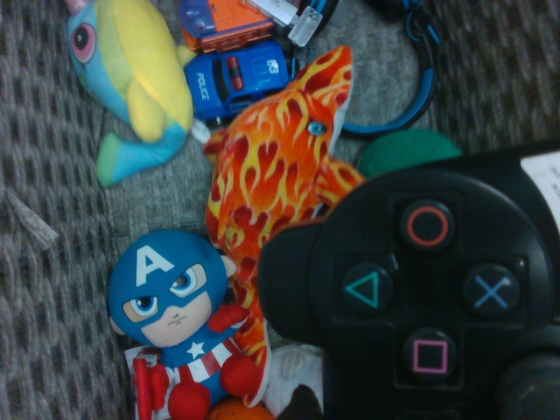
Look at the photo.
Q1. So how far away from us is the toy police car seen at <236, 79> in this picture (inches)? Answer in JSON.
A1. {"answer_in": 19}

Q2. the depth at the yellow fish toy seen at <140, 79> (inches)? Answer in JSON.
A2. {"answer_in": 18}

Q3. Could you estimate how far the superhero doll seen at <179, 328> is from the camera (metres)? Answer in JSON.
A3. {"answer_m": 0.42}

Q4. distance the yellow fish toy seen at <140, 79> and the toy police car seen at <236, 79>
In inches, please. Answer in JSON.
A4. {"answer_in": 3}

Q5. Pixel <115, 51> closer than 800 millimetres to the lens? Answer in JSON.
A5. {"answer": true}

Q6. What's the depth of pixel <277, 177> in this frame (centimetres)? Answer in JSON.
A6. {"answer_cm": 45}

